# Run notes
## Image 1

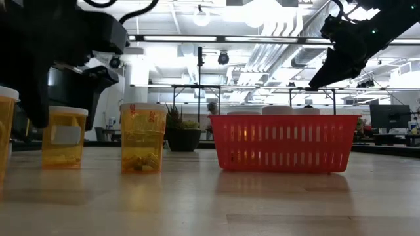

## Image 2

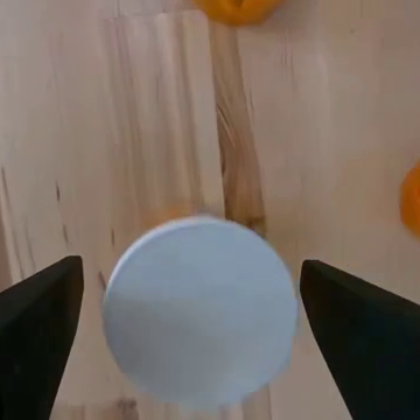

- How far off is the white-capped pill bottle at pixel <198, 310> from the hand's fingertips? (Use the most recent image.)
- 0.9 inches, roughly.
